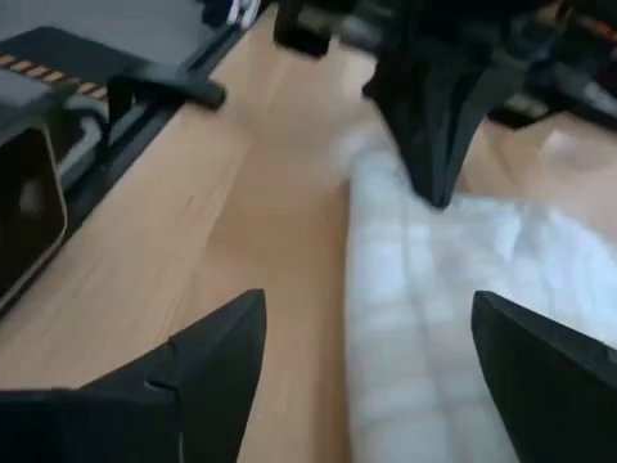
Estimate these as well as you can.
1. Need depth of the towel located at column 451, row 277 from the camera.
About 176 mm
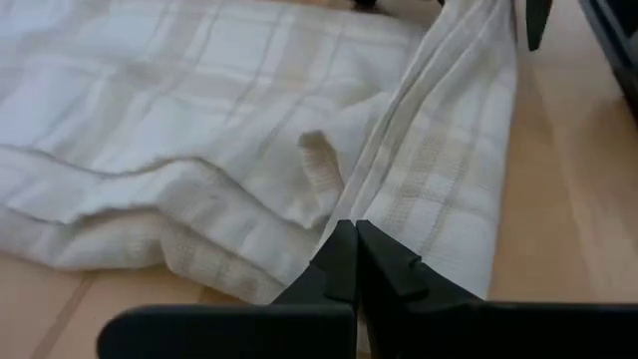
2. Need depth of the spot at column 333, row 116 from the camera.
About 152 mm
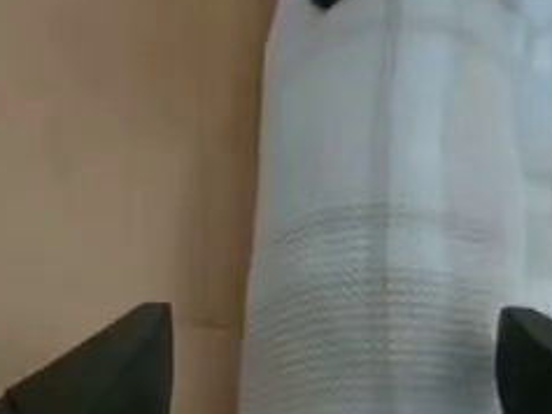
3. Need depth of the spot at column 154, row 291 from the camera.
About 143 mm
